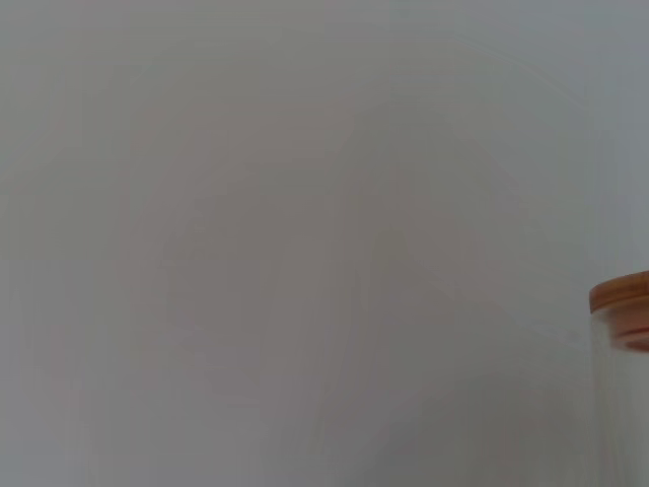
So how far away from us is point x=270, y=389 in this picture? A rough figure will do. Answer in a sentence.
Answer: The camera sees point x=270, y=389 at a depth of 0.36m.
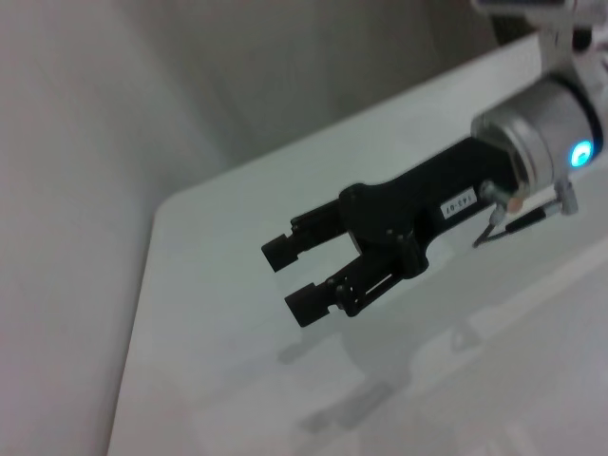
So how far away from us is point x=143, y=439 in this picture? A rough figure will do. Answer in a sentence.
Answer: The camera sees point x=143, y=439 at a depth of 0.42m.
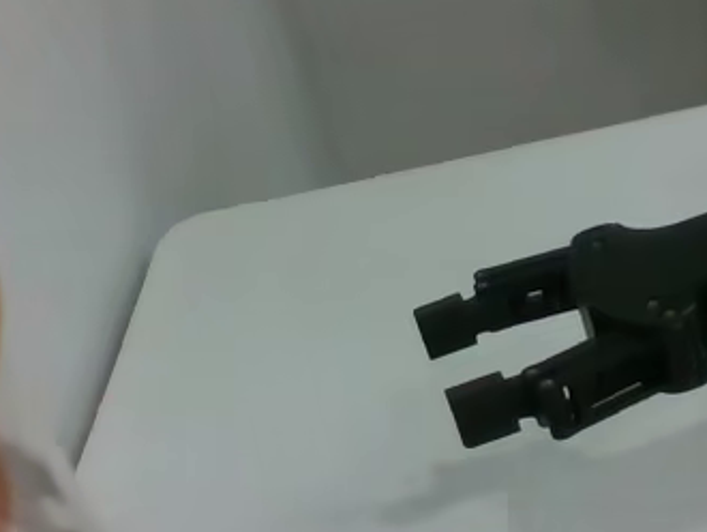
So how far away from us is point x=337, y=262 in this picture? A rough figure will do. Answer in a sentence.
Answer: The camera sees point x=337, y=262 at a depth of 0.62m.
